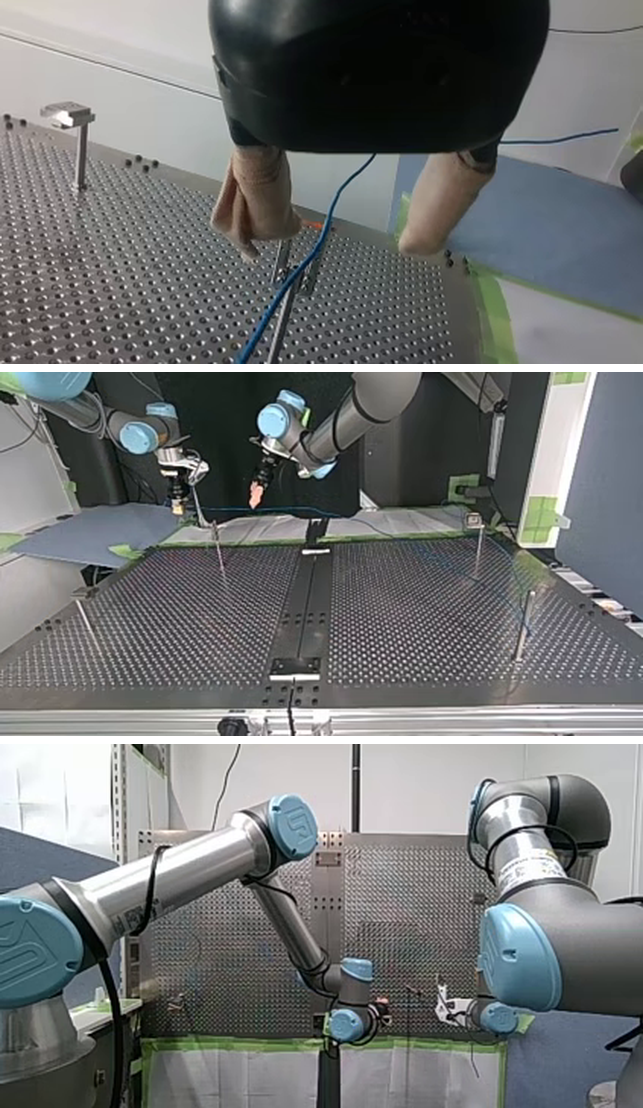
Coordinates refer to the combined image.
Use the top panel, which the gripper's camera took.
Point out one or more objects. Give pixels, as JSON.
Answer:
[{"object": "blue cable", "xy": [334, 204]}, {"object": "clip post", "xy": [292, 286]}]

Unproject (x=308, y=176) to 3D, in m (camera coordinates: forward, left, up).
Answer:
(1.173, 0.046, 0.050)

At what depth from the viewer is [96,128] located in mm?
1255

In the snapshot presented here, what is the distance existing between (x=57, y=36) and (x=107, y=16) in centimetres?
17.8

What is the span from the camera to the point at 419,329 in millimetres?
533

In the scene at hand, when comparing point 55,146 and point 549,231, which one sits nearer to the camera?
point 55,146

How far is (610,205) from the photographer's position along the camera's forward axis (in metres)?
1.035

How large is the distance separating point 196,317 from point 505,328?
0.375 m

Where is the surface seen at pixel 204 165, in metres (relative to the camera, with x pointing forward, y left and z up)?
(1.244, 0.332, 0.082)

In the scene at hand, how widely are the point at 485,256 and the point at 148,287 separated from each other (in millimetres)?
549

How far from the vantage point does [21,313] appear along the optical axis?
15.85 inches

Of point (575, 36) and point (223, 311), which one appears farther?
point (575, 36)

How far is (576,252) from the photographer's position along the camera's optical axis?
2.779 feet

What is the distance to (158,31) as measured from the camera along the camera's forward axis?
1394 mm

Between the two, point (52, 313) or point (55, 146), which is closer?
point (52, 313)

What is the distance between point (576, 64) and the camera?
3.985 feet

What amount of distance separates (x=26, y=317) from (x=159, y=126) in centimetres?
90.1

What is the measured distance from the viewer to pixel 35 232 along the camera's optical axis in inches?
20.06
